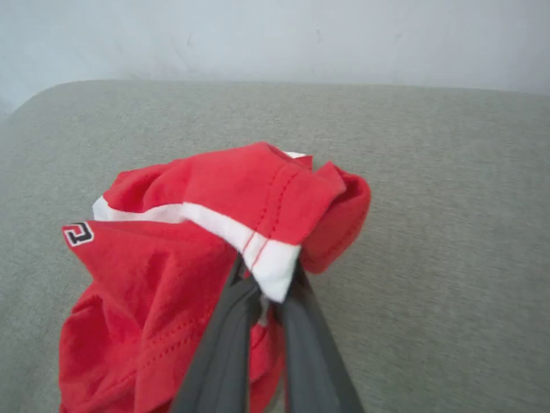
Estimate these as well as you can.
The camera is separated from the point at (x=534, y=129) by 9 in.
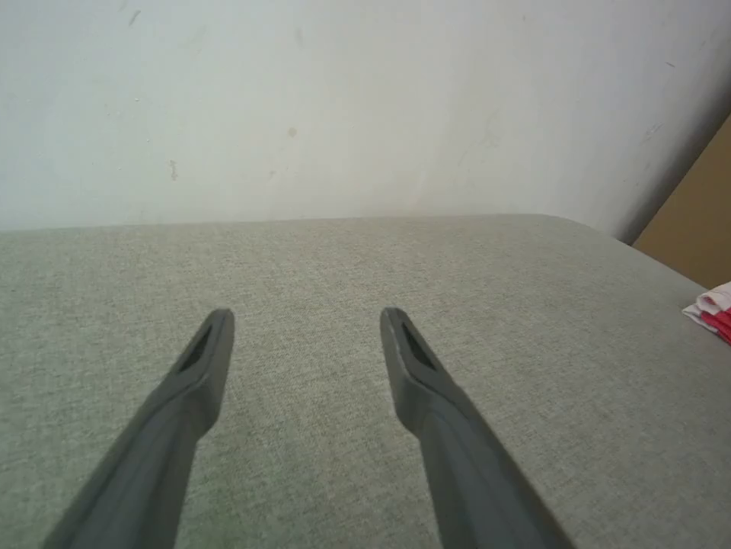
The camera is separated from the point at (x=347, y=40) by 15 in.
